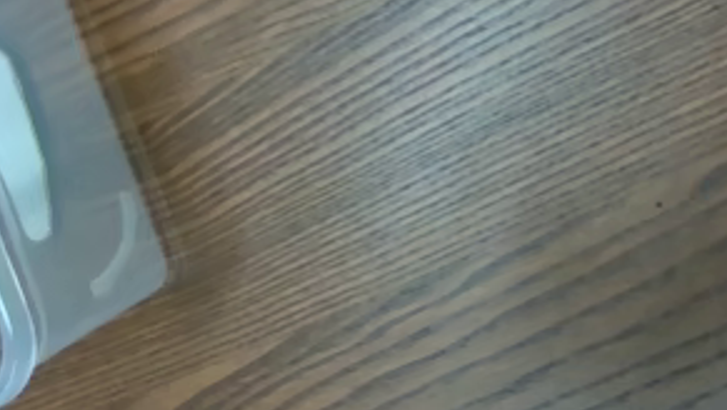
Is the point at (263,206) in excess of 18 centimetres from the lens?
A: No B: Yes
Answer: B
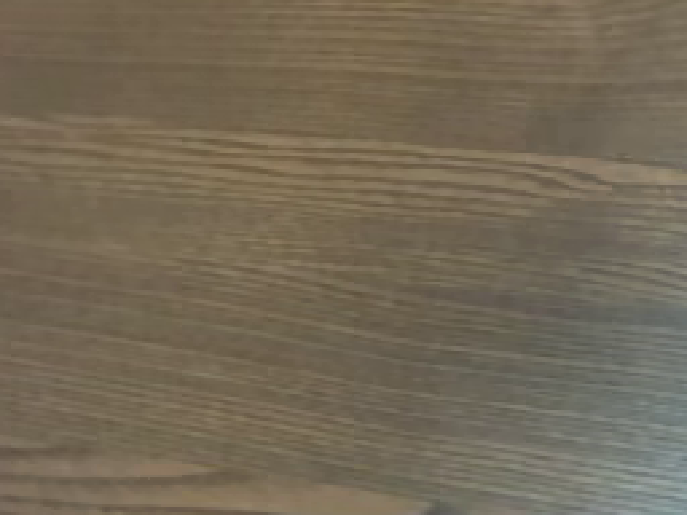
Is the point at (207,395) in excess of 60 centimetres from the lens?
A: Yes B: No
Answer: B
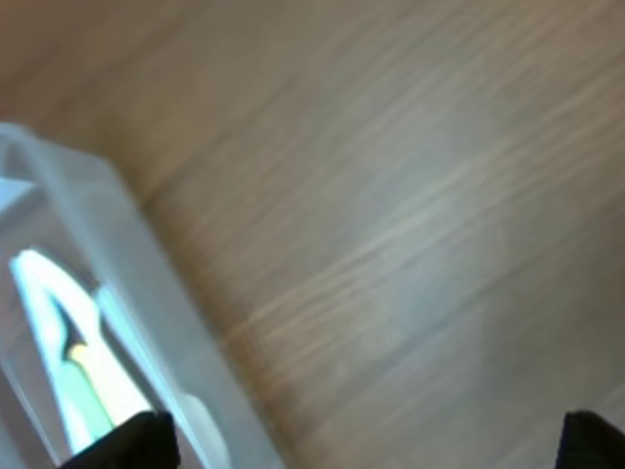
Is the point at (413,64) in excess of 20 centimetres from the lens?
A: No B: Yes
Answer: B
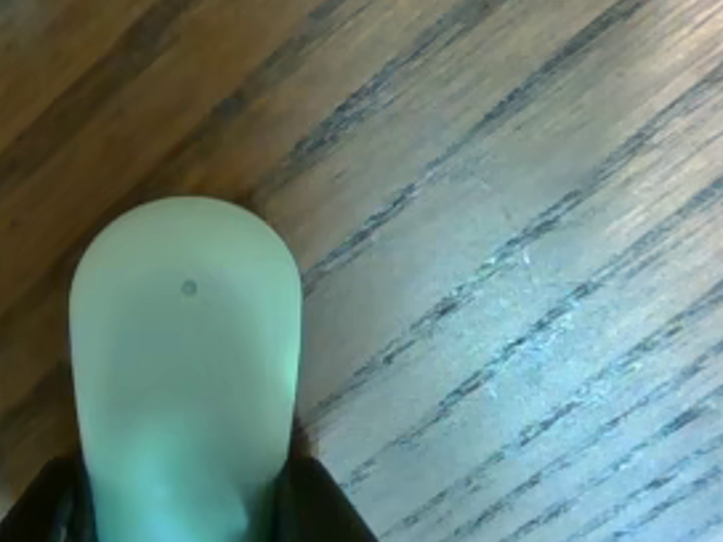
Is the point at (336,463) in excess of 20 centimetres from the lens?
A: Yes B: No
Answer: B
